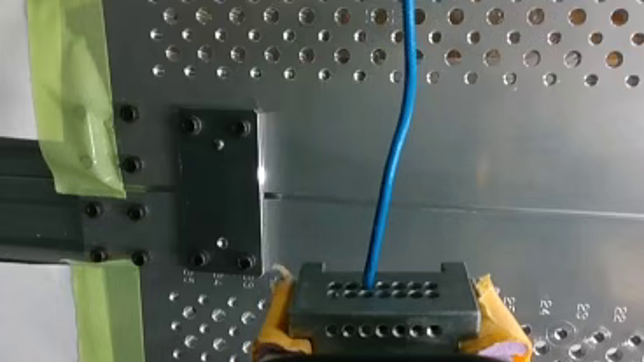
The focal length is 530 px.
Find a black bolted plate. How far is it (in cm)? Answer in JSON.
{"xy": [217, 187], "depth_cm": 31.5}
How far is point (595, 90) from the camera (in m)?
0.270
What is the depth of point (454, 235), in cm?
30.1
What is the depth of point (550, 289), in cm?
29.9
